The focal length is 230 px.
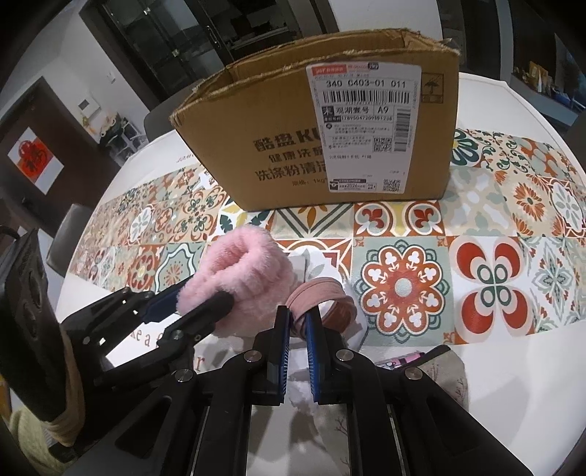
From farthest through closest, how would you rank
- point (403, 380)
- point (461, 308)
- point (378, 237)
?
point (378, 237) > point (461, 308) > point (403, 380)

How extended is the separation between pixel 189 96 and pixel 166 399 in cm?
24.7

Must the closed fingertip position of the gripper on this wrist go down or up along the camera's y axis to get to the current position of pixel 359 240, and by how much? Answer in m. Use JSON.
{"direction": "up", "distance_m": 0.048}

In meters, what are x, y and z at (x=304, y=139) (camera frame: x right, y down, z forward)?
(0.006, -0.088, 0.161)

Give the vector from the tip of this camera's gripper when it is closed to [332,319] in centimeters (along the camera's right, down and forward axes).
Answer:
(2.2, 0.5, 0.7)

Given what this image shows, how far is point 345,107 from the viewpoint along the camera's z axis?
0.422 ft

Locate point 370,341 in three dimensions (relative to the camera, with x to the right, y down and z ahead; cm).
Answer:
(5.8, 7.0, 16.1)

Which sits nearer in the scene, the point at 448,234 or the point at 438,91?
the point at 438,91

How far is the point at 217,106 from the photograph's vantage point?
138 mm

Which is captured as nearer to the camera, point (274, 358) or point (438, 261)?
point (274, 358)

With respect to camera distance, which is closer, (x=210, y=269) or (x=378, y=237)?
(x=210, y=269)

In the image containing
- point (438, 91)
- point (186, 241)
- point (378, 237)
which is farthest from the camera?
point (186, 241)

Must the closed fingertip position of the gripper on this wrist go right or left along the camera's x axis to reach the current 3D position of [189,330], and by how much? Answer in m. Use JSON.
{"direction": "left", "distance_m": 0.063}

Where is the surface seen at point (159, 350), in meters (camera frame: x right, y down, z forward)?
(-0.072, 0.052, 0.095)

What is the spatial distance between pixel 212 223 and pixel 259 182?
108 mm

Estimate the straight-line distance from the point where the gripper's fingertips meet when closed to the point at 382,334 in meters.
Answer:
0.078

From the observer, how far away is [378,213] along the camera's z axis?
21.0cm

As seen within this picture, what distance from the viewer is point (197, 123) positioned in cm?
15.3

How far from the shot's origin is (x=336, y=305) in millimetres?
139

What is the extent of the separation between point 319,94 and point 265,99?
0.124 ft

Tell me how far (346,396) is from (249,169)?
0.641ft

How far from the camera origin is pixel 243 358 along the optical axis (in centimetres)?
7.6

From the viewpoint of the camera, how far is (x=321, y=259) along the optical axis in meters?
0.209

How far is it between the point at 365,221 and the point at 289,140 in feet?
0.347

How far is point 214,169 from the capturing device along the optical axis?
203 millimetres

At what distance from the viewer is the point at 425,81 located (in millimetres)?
94
